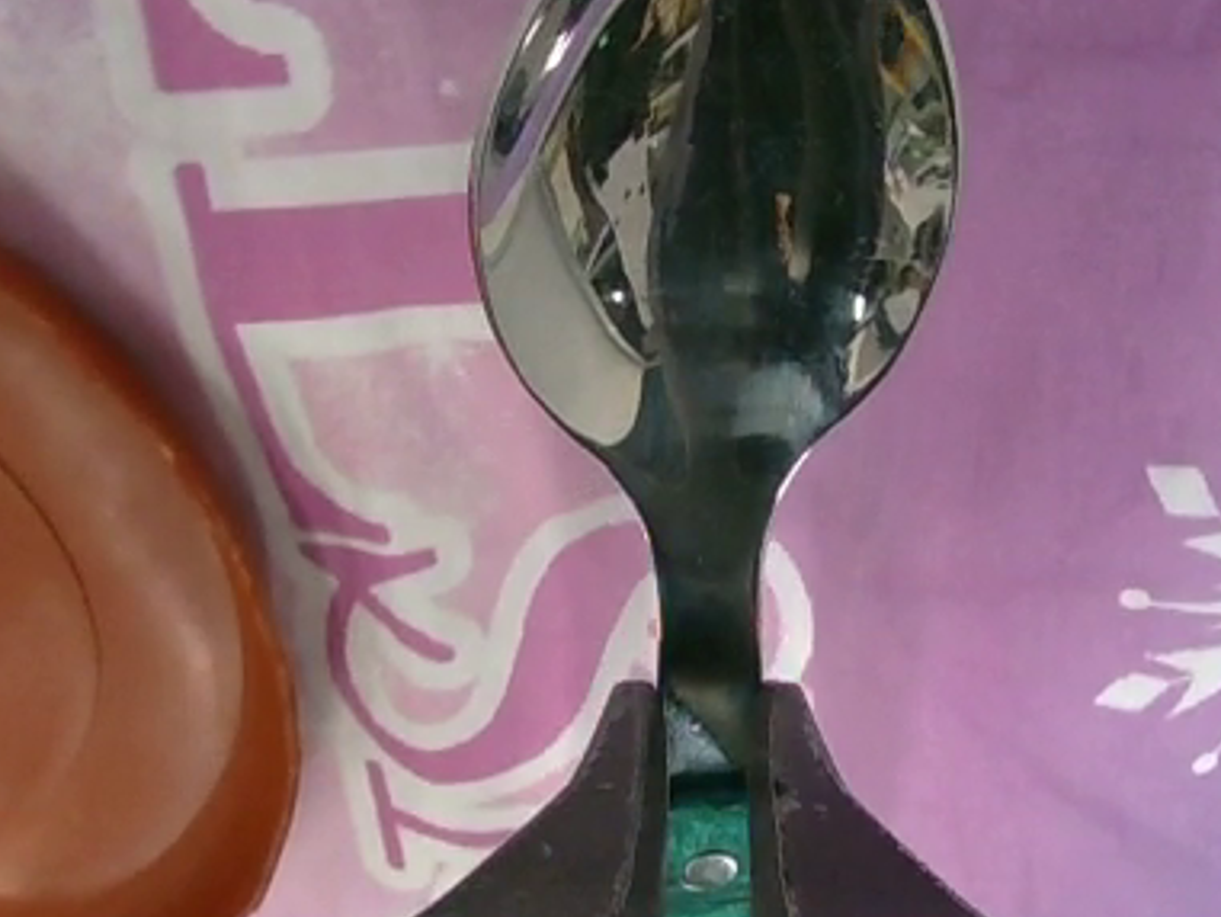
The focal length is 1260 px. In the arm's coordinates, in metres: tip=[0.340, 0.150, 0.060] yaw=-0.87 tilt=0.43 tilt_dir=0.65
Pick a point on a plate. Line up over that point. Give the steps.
Plate: pixel (14, 690)
Going straight down, the gripper lands at: (715, 567)
Error right in the picture ≈ -0.105 m
Error up in the picture ≈ -0.020 m
Picture right, in the arm's axes = (cos(yaw), sin(yaw)) = (cos(-0.87), sin(-0.87)) = (0.645, -0.764)
Picture up, in the arm's axes = (-sin(yaw), cos(yaw)) = (0.764, 0.645)
Move = error right * picture right + error up * picture up = -0.105 * (0.645, -0.764) + (-0.020) * (0.764, 0.645) = (-0.083, 0.067) m
Goal = tip + move = (0.340, 0.150) + (-0.083, 0.067) = (0.257, 0.217) m
Distance to move = sqrt((-0.083)^2 + 0.067^2) = 0.107 m
Lined up already (within 0.02 m)? 0.107 >= 0.02, so no
